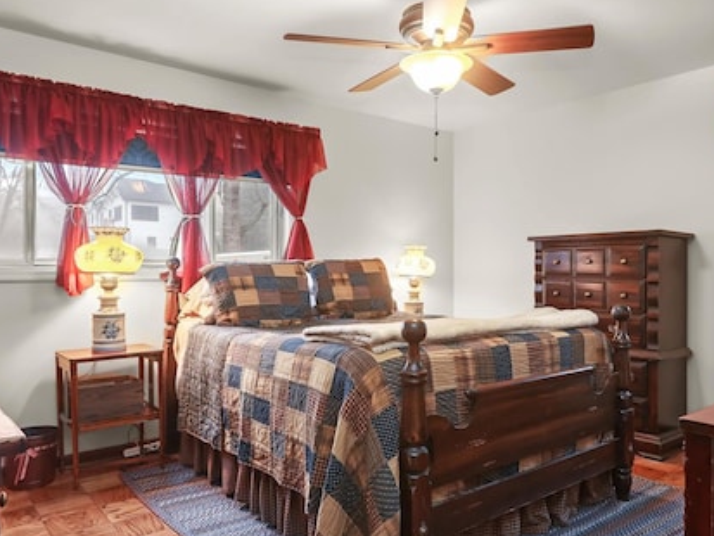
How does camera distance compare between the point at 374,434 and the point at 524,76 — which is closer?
the point at 374,434

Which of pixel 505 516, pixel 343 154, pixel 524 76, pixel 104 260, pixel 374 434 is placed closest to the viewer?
pixel 374 434

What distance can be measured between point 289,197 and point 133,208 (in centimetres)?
103

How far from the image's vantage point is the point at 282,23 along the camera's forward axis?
308 cm

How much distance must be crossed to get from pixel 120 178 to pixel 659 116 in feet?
11.7

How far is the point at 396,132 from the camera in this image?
493 centimetres

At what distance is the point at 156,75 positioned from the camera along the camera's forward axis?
145 inches

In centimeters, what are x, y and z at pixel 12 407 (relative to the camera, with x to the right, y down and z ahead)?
(-186, 76, 319)

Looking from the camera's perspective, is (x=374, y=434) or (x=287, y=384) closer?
(x=374, y=434)

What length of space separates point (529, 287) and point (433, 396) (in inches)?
115

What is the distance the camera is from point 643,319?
3.38 metres

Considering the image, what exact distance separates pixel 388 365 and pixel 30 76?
8.66ft

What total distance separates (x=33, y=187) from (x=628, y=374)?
131 inches

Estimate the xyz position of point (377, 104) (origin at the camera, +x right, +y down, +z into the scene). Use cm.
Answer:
(17, -127, 447)

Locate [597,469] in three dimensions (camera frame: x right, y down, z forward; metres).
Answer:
(1.09, 0.91, 2.44)

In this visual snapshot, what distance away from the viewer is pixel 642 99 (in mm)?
3866

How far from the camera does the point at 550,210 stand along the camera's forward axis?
14.6 feet

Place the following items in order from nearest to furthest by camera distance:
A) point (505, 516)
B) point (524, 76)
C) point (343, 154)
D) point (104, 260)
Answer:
point (505, 516)
point (104, 260)
point (524, 76)
point (343, 154)

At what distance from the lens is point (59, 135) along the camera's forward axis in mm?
3283

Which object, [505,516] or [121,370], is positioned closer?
[505,516]

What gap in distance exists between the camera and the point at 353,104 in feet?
14.7

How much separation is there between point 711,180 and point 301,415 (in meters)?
3.05

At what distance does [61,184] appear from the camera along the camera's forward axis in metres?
3.31
